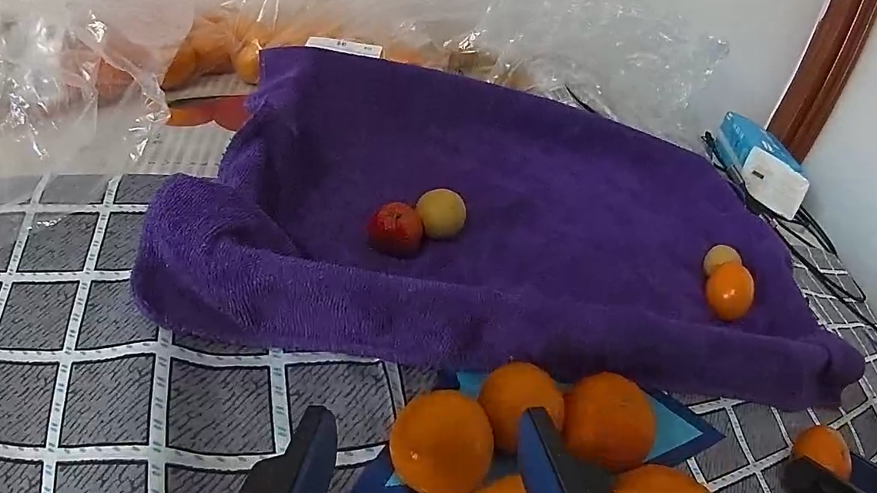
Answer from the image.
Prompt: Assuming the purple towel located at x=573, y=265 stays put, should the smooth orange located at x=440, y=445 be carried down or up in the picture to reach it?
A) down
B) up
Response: B)

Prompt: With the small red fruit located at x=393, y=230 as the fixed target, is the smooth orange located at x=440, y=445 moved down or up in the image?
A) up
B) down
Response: A)

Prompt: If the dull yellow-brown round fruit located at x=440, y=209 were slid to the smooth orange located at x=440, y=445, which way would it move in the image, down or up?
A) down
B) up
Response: A)

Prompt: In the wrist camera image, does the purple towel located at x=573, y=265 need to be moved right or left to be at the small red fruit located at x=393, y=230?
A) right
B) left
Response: B)

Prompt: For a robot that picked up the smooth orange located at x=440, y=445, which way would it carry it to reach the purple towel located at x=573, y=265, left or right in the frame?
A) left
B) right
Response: B)

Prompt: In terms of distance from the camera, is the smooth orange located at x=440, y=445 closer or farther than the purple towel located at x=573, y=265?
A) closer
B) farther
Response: A)

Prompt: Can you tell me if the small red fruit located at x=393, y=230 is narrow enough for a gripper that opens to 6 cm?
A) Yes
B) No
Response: A)

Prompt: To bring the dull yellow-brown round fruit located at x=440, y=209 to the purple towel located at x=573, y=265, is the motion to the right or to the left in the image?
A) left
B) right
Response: B)

